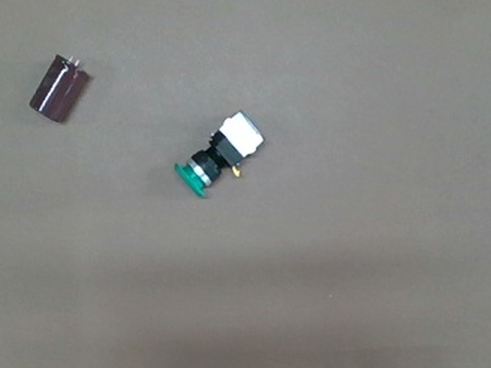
Tell me how long the dark purple cylinder located at (60,89) is, end to end.
a) 2.2in
b) 0.5in
c) 0.2in
d) 1.0in
a)
The dark purple cylinder located at (60,89): how wide?
a) 1.4in
b) 2.0in
c) 4.4in
d) 3.0in
a)
how far is the dark purple cylinder located at (60,89) from the green button located at (219,154) in real life
a) 5.8in
b) 3.8in
a)
